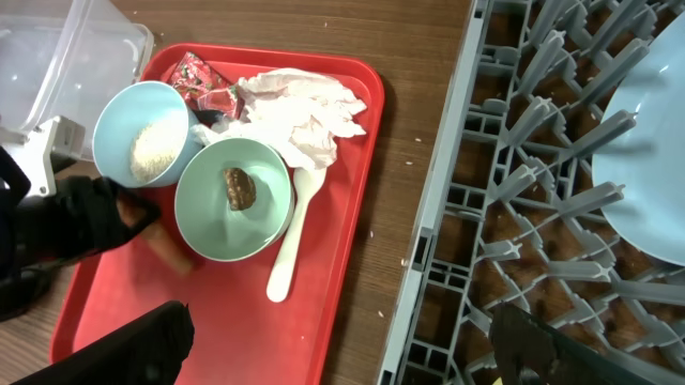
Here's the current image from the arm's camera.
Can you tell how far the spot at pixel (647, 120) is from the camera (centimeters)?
Measured from the camera, the spot at pixel (647, 120) is 26.4cm away.
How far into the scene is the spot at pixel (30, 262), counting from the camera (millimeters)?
In camera coordinates, the spot at pixel (30, 262) has a depth of 261mm.
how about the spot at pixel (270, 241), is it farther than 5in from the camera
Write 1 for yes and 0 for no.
1
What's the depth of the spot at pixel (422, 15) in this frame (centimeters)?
The distance from the camera to the spot at pixel (422, 15) is 37.3cm.
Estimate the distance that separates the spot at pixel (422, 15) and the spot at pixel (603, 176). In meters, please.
The distance of the spot at pixel (422, 15) from the spot at pixel (603, 176) is about 0.237m.
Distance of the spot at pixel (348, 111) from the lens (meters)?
The estimated depth of the spot at pixel (348, 111) from the camera is 0.351m.
